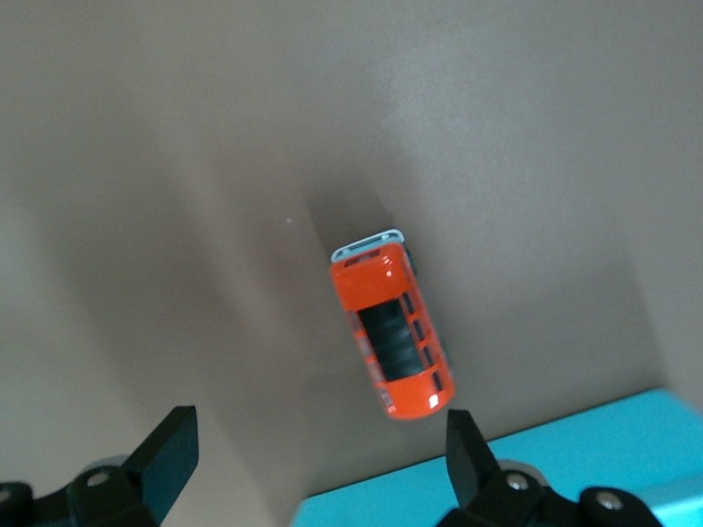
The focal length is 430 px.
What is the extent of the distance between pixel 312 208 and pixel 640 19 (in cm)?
23.0

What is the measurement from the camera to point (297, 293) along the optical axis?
1.022ft

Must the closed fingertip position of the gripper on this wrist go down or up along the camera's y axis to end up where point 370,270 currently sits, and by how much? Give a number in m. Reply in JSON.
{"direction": "up", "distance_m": 0.057}

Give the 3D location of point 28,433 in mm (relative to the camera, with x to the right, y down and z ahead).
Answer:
(-284, 146, 366)

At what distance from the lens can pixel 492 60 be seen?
263mm

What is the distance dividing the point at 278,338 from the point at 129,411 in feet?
0.487

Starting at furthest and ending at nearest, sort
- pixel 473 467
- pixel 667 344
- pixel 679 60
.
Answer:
pixel 667 344, pixel 679 60, pixel 473 467

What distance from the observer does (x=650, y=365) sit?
0.980 feet

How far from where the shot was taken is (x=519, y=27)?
25.7 centimetres

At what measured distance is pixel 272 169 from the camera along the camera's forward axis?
0.958 ft

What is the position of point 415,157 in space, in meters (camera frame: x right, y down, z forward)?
(0.041, -0.071, 0.281)

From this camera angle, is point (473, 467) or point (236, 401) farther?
point (236, 401)

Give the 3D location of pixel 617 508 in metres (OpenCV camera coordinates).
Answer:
(0.058, 0.053, 0.092)

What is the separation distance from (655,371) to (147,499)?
0.328m

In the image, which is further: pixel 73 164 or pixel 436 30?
pixel 73 164

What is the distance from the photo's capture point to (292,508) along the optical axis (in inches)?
14.06

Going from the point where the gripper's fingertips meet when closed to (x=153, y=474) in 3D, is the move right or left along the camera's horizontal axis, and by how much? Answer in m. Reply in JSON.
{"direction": "left", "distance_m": 0.045}

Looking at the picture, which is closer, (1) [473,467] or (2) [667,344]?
(1) [473,467]

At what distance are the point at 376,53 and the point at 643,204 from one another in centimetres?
19.9

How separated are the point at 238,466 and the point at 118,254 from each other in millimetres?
197

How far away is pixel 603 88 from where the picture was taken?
261 millimetres

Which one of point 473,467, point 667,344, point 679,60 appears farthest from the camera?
point 667,344

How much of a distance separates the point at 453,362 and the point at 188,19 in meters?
0.297

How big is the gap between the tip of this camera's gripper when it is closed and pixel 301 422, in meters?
0.187

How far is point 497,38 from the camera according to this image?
0.853 ft

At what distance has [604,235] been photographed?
0.922ft

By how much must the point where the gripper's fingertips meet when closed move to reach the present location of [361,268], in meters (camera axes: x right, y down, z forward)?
(0.015, -0.058, 0.081)
